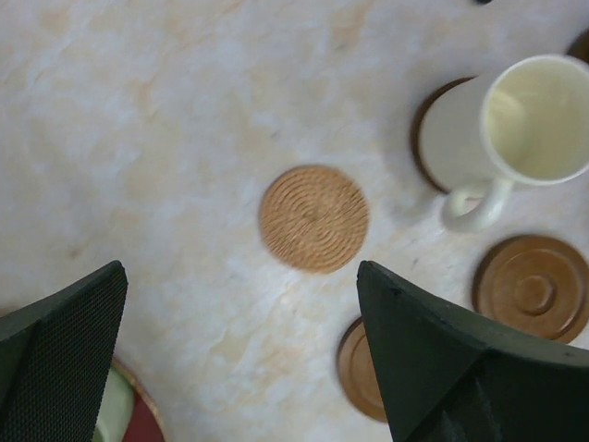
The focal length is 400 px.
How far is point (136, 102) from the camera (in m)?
0.364
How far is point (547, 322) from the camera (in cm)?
36.7
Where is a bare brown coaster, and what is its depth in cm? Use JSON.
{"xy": [314, 208], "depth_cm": 36.5}
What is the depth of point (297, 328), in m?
0.376
